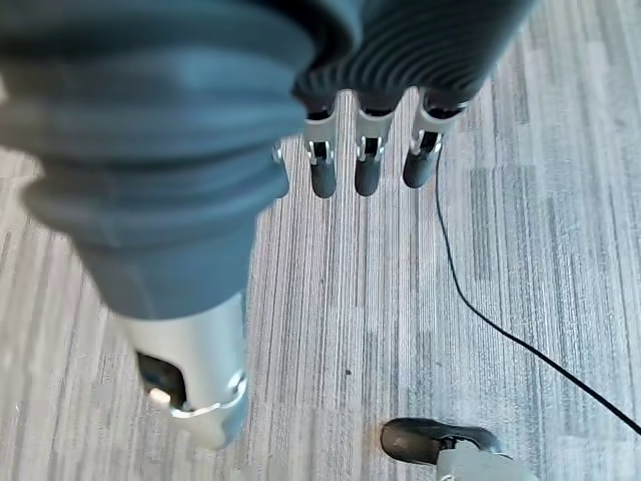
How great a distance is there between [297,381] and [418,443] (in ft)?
0.77

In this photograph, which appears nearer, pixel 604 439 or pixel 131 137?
pixel 131 137

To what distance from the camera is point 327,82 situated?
0.232 ft

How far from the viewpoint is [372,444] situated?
1.888 feet

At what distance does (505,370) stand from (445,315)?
129 mm

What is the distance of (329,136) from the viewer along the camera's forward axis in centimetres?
13.3

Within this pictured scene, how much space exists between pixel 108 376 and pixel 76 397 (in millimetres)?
104

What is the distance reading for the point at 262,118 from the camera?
4.1 cm

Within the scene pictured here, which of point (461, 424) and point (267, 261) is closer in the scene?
point (461, 424)

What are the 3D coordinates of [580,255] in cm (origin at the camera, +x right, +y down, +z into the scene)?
(47.6, -0.1, 55.3)

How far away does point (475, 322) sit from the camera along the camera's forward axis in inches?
22.48

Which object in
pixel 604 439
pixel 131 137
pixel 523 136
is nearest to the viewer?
pixel 131 137

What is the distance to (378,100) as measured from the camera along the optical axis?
107mm

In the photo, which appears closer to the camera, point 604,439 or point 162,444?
point 604,439

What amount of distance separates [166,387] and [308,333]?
1.907ft

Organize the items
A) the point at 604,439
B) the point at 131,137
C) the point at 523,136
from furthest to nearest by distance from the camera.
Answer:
the point at 523,136 → the point at 604,439 → the point at 131,137

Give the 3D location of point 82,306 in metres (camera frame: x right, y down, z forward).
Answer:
(-0.556, 0.125, 0.787)

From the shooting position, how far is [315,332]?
63.3 cm

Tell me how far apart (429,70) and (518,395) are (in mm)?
635

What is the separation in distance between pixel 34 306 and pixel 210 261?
3.486 ft

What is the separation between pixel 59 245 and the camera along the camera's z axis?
33.30 inches

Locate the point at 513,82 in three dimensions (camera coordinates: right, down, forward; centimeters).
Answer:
(40.7, -34.1, 62.6)

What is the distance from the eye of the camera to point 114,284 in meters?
0.05
